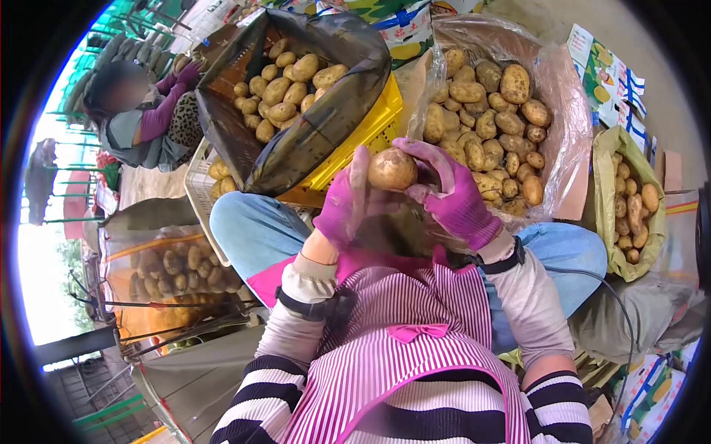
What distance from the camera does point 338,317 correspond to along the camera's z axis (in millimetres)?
339

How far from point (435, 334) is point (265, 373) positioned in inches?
9.02

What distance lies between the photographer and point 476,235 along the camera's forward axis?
10.09 inches

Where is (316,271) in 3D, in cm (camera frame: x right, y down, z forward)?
(-6.7, 4.3, 29.9)

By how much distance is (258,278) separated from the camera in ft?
1.217

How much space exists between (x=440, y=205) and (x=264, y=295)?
34.1 centimetres

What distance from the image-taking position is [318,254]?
0.965ft

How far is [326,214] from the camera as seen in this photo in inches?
11.09

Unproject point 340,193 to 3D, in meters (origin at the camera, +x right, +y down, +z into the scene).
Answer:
(-0.032, -0.056, 0.277)

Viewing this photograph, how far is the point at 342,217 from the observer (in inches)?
10.93

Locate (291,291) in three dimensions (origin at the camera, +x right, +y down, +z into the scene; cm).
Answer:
(-10.2, 7.2, 29.7)

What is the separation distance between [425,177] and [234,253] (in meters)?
0.351

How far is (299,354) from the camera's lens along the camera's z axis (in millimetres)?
306

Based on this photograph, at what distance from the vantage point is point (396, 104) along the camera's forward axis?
1.600ft

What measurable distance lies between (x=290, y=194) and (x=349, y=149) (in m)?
0.194

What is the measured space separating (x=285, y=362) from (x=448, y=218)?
29.5cm

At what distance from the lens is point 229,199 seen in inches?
14.15
